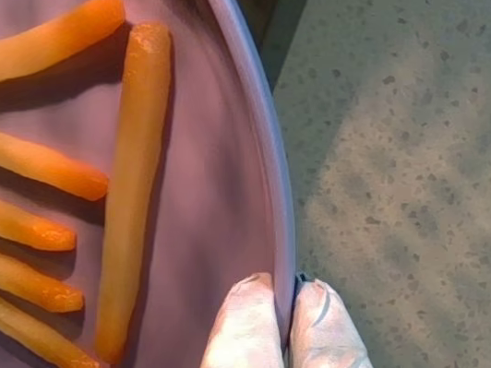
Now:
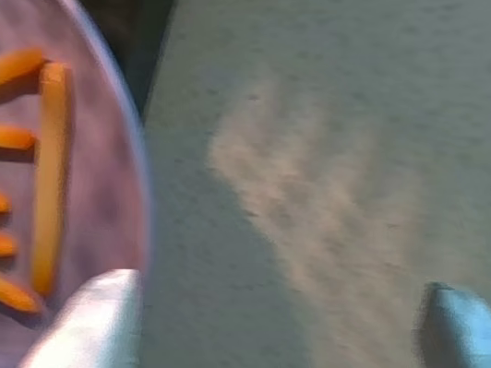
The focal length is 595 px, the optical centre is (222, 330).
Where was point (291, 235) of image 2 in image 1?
[425, 247]
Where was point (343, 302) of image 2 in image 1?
[484, 327]
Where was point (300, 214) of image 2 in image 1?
[439, 222]
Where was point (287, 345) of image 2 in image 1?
out of view
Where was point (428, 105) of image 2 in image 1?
out of view
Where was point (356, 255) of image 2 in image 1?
out of view
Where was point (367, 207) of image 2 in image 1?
out of view
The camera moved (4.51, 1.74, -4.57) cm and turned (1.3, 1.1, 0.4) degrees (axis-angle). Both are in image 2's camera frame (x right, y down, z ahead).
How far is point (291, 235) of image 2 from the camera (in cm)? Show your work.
In image 1: (425, 247)
Lens distortion: small
Corrected for the turn = (425, 247) rotated by (-1.3, -1.1, -0.4) degrees = (411, 260)
Disparity in x = 411 − 291 = 120 px
Pixels from centre = 411 − 222 = 189 px
Depth = (focal length × move right − pixels from centre × move ahead) ÷ disparity = (595 × 4.51 − 189 × (-4.57)) ÷ 120 = (2683.45 − (-863.73)) ÷ 120 = 3547.18 ÷ 120 = 29.6 cm
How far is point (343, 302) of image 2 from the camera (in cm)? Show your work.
In image 1: (484, 327)
Lens distortion: small
Corrected for the turn = (484, 327) rotated by (-1.3, -1.1, -0.4) degrees = (471, 339)
Disparity in x = 471 − 343 = 128 px
Pixels from centre = 471 − 222 = 249 px
Depth = (focal length × move right − pixels from centre × move ahead) ÷ disparity = (595 × 4.51 − 249 × (-4.57)) ÷ 128 = (2683.45 − (-1137.93)) ÷ 128 = 3821.38 ÷ 128 = 29.9 cm
